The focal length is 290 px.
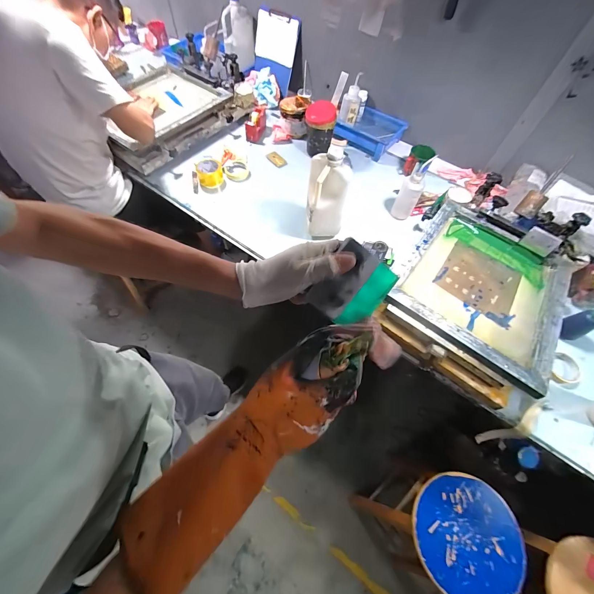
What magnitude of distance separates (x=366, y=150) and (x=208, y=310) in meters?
1.20

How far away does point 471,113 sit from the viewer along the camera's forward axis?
139.9cm

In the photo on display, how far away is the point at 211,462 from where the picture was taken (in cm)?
30.9

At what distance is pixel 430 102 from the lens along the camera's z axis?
1.44 metres

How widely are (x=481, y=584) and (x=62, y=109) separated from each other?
1.72 m

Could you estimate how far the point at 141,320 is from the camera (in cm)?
167.5

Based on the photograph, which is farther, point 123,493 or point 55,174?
point 55,174

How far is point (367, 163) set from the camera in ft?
4.08

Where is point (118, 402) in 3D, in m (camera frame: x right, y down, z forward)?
(-0.229, 0.136, 0.369)

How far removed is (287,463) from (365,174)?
134.9 cm

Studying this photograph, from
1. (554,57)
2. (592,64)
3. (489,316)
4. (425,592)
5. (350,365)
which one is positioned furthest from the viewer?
(425,592)

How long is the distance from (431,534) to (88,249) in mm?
1005

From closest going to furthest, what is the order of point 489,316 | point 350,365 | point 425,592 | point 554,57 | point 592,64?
point 350,365, point 489,316, point 592,64, point 554,57, point 425,592

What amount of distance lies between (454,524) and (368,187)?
113.0 cm

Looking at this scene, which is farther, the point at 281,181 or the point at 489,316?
the point at 281,181

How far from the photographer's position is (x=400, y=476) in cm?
121.8

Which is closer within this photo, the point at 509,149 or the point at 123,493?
the point at 123,493

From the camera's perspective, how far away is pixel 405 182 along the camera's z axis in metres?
0.96

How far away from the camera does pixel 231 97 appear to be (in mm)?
1278

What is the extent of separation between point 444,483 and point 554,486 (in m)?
0.55

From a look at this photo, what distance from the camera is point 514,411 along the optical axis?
0.75m

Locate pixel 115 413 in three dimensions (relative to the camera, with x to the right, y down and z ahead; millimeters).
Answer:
(-226, 144, 358)

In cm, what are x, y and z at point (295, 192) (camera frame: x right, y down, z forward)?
(-0.9, -46.6, 128.2)
